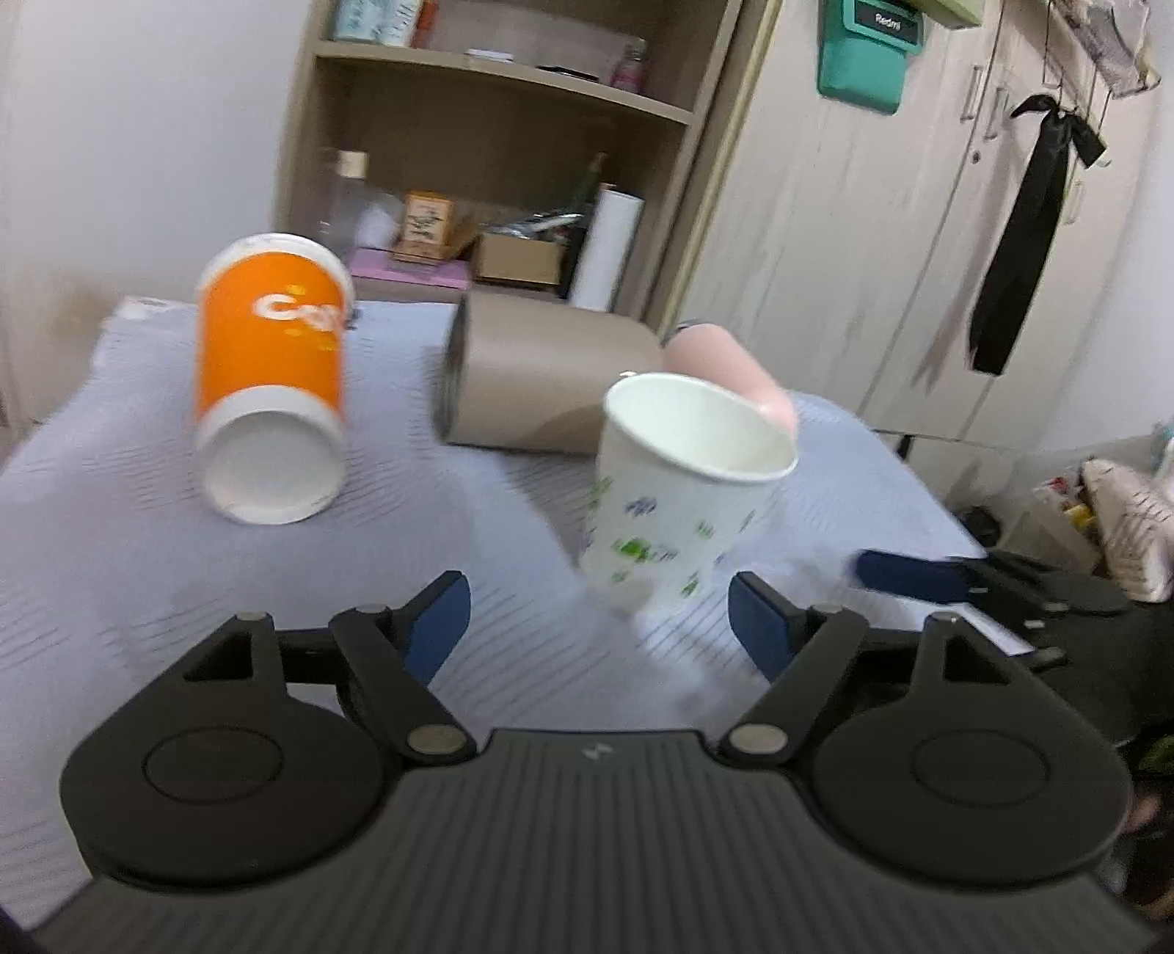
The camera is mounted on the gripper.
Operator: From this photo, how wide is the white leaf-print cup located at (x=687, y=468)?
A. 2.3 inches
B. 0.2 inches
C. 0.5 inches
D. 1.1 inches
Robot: A
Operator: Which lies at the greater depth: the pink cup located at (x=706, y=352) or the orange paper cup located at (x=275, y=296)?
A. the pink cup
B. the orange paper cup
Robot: A
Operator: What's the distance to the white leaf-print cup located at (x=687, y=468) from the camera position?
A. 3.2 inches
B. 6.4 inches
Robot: B
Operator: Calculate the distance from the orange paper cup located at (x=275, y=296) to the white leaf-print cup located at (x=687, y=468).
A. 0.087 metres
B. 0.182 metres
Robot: B
